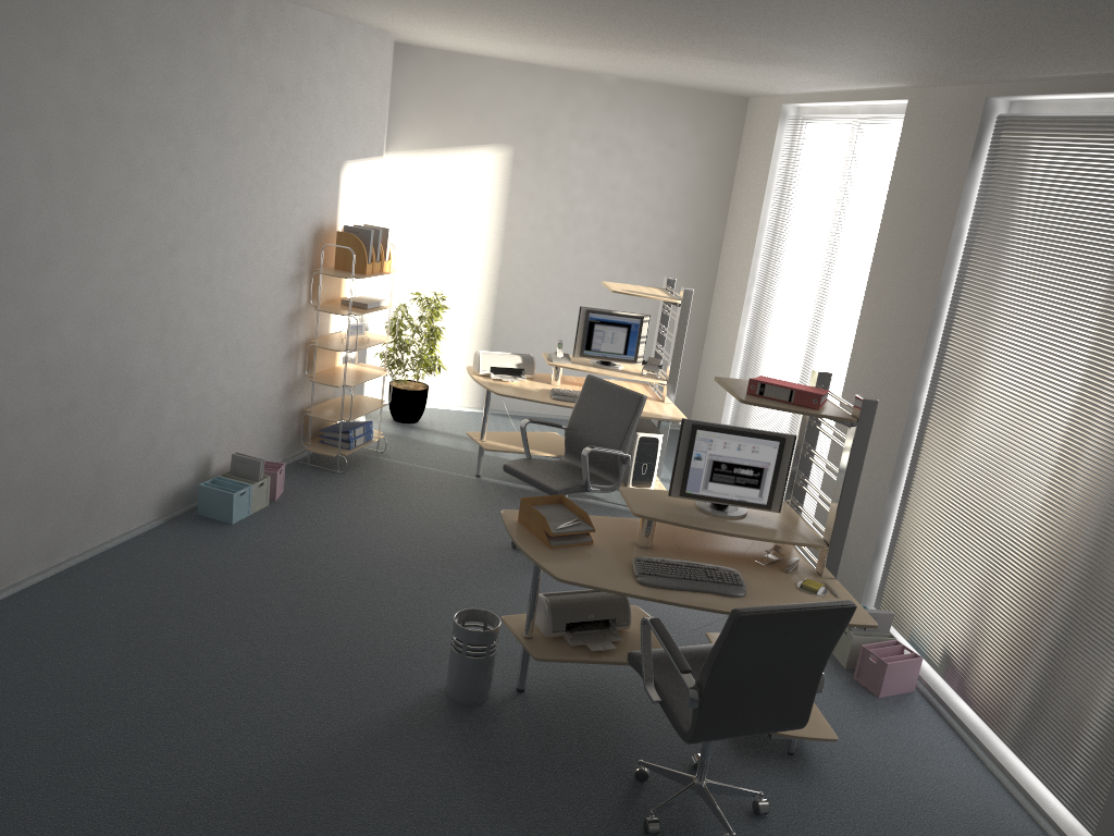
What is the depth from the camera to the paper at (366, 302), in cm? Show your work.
Edges: (340, 300), (385, 305)
True size across the view ≈ 32.1 cm
Size in pixels = sqrt((385 - 340)^2 + (305 - 300)^2) = 45 px
Focal length ≈ 960 px
Distance = focal length * true size / size in pixels = 960 * 32.1 / 45 = 684.8 cm
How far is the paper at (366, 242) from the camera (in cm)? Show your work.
Edges: (344, 226), (371, 262)
True size across the view ≈ 31.2 cm
Size in pixels = sqrt((371 - 344)^2 + (262 - 226)^2) = 45 px
Distance = focal length * true size / size in pixels = 960 * 31.2 / 45 = 665.6 cm
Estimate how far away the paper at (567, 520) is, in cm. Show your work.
Edges: (534, 507), (592, 530)
True size across the view ≈ 28.1 cm
Size in pixels = sqrt((592 - 534)^2 + (530 - 507)^2) = 62 px
Distance = focal length * true size / size in pixels = 960 * 28.1 / 62 = 435.1 cm
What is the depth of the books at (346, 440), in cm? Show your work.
Edges: (319, 440), (373, 439)
True size across the view ≈ 39.0 cm
Size in pixels = sqrt((373 - 319)^2 + (440 - 439)^2) = 54 px
Distance = focal length * true size / size in pixels = 960 * 39.0 / 54 = 693.3 cm
